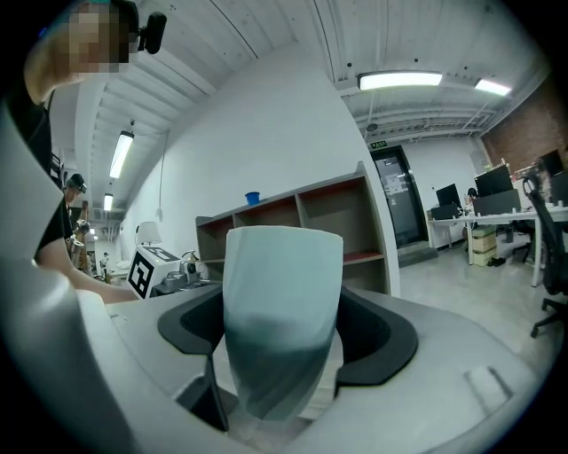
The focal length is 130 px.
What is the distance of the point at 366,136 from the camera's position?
2.095 meters

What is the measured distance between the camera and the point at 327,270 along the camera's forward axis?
0.067 meters

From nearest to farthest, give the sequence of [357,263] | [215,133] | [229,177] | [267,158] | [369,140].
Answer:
[357,263]
[267,158]
[229,177]
[215,133]
[369,140]

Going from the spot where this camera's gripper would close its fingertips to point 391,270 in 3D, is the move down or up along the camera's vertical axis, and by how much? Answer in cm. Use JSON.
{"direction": "down", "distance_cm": 15.3}

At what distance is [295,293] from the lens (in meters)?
0.060

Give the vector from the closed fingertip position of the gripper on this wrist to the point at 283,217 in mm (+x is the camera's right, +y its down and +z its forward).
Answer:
(2, -81, 541)

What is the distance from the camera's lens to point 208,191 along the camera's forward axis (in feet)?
2.865

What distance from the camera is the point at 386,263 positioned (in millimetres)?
369

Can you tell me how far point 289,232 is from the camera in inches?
2.48

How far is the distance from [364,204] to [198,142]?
1367 mm

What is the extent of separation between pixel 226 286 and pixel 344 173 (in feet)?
2.049

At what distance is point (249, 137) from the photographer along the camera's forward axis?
75.2 cm

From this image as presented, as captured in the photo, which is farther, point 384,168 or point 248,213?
point 384,168

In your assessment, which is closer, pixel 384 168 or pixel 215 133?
pixel 215 133

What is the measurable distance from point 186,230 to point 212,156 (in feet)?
2.067

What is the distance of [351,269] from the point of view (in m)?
0.525

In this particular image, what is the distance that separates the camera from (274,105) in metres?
0.695

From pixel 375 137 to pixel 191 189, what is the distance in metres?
3.470

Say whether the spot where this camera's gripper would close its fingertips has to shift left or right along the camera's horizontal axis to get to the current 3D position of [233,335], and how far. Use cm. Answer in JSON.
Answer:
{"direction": "left", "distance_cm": 2.3}

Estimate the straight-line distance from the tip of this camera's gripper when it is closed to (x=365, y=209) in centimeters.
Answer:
54.0

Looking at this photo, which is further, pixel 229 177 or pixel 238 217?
pixel 229 177

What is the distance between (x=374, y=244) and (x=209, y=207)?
974mm

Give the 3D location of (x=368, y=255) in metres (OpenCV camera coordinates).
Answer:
(0.290, 0.112, 0.411)

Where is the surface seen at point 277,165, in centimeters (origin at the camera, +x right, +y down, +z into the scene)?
(-3.8, -30.7, 67.4)

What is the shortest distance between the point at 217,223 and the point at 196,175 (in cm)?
56.9

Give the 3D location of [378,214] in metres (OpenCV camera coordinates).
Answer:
(0.307, -0.030, 0.385)

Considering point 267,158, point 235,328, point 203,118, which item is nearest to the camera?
point 235,328
